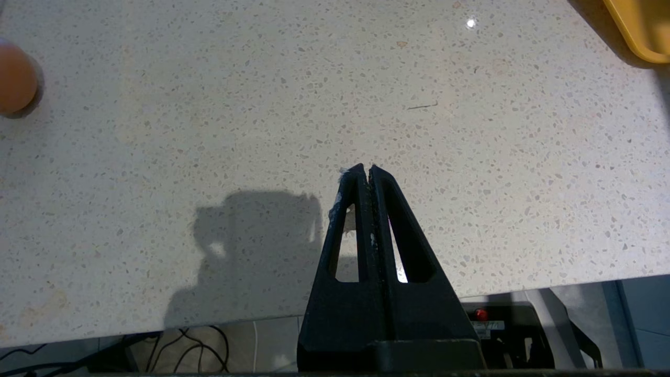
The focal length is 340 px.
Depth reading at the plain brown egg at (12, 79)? 23.9 centimetres
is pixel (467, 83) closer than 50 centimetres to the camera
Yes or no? Yes
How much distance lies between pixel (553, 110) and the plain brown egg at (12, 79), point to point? 41.2 centimetres
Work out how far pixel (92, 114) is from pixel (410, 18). 26.8 centimetres
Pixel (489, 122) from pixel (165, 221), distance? 26.1 centimetres
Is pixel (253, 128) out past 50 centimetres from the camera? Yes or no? No
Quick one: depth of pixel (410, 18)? 28.0 centimetres
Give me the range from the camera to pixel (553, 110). 27.0 centimetres
